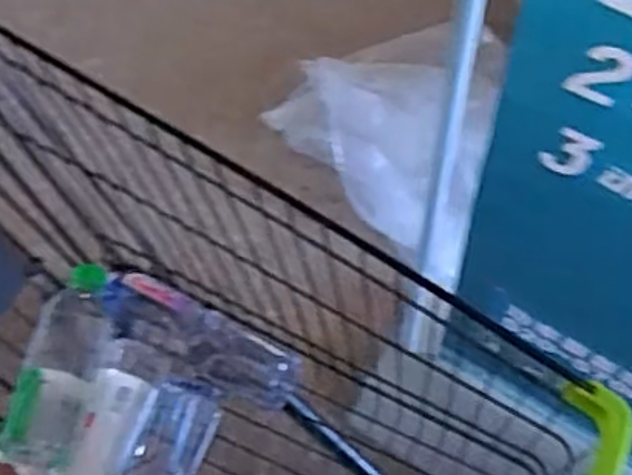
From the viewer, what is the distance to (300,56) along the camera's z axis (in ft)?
5.234

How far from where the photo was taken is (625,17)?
0.579 metres

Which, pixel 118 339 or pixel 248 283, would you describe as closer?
pixel 248 283

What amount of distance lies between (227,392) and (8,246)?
9.66 inches

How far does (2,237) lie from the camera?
0.824 meters

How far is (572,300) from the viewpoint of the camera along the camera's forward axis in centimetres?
94.5

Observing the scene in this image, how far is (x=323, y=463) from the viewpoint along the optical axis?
864 millimetres

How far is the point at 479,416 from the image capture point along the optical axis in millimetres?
783

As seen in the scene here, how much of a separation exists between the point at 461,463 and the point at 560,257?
0.795 feet

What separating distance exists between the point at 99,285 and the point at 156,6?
3.110 ft

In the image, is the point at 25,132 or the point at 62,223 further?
the point at 62,223

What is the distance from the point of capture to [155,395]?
2.895 feet

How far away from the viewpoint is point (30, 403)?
2.748 ft

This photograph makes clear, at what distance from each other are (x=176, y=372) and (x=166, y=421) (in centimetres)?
4.9

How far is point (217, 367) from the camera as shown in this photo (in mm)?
894

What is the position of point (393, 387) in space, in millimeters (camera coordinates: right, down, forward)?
(73, 140, 829)

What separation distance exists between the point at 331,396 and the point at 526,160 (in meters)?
0.301

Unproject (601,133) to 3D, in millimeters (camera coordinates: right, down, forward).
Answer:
(225, -81, 684)

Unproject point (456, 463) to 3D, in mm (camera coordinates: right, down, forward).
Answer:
(132, 212, 832)

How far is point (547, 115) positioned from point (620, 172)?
76 millimetres
